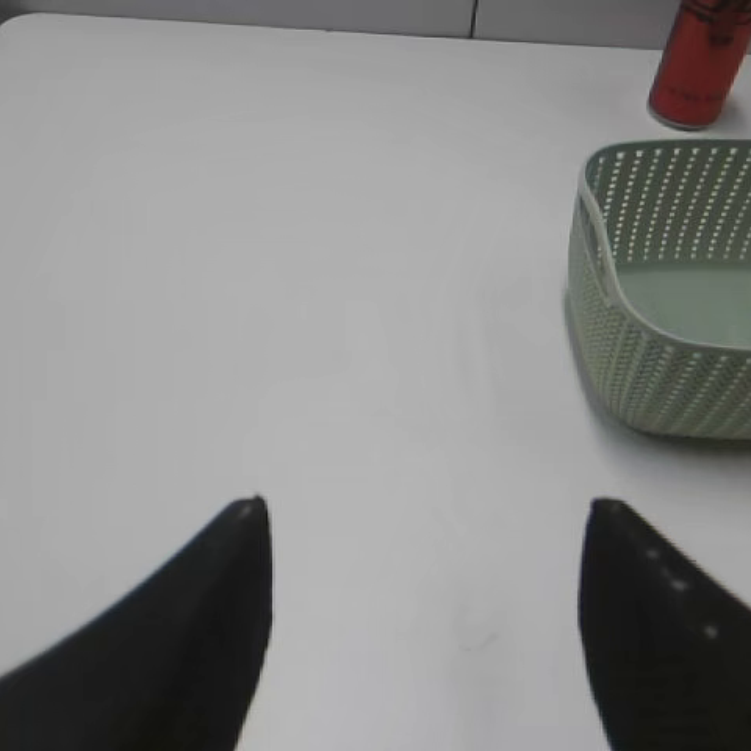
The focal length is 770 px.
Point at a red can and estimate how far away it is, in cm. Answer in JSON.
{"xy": [703, 60], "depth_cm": 55.6}
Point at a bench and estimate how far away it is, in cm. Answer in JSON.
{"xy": [221, 235], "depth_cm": 49.9}
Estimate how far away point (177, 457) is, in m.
0.389
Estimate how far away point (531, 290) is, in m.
0.475
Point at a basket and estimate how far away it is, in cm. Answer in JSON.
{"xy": [737, 313], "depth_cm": 46.4}
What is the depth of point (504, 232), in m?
0.511
